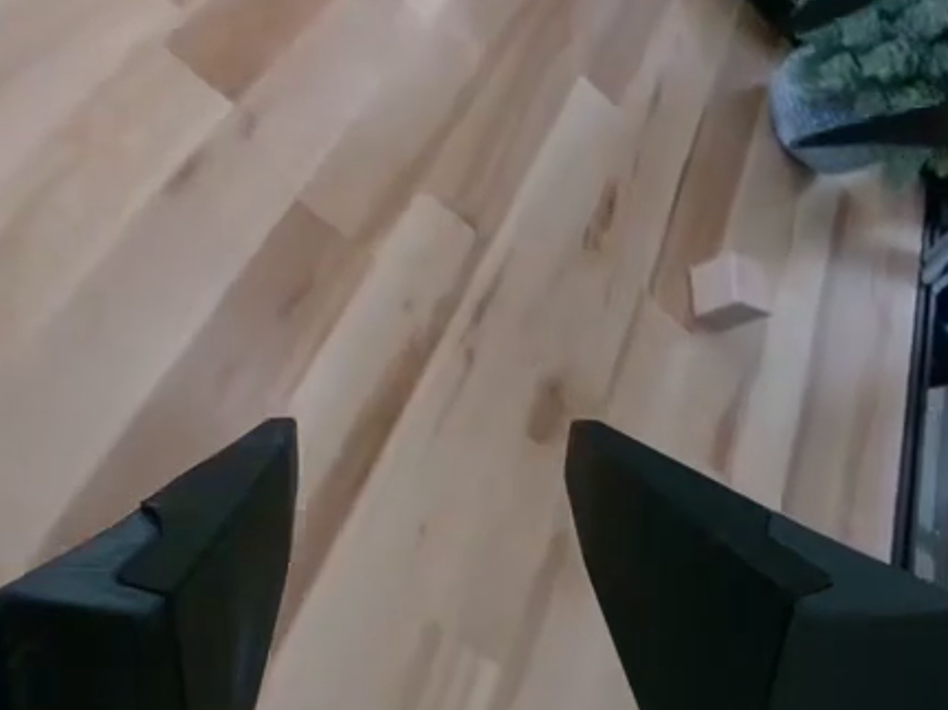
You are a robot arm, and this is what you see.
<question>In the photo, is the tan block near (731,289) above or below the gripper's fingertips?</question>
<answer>above</answer>
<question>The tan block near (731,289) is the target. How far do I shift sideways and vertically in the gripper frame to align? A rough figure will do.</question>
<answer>right: 18 cm / down: 5 cm</answer>
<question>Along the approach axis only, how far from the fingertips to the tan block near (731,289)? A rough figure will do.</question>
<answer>27 cm</answer>
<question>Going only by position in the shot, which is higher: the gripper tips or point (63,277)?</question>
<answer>point (63,277)</answer>
